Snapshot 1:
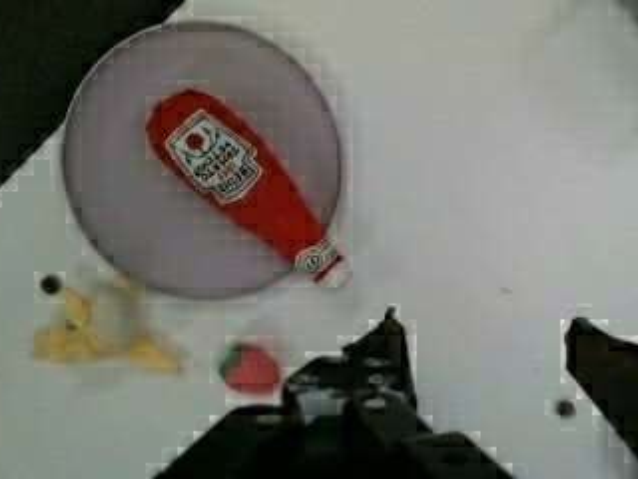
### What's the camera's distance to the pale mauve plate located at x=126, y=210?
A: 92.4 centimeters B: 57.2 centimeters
B

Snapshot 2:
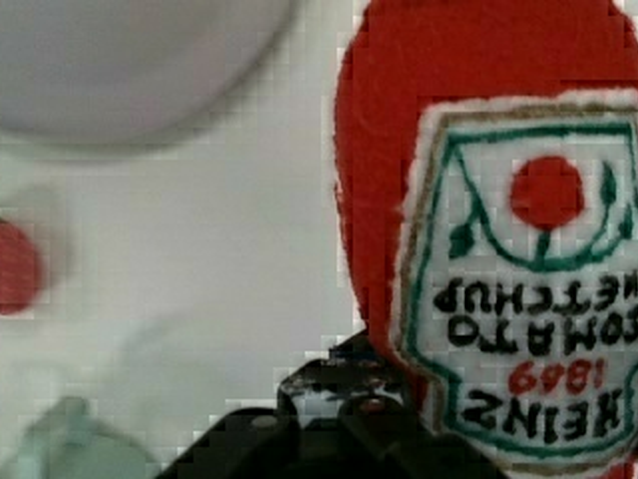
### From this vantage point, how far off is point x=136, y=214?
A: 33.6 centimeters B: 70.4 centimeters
A

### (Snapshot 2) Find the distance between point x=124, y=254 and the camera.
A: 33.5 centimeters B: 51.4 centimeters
A

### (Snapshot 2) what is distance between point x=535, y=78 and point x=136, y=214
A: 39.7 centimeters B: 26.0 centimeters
B

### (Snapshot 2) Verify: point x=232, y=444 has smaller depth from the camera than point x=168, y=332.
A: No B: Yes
B

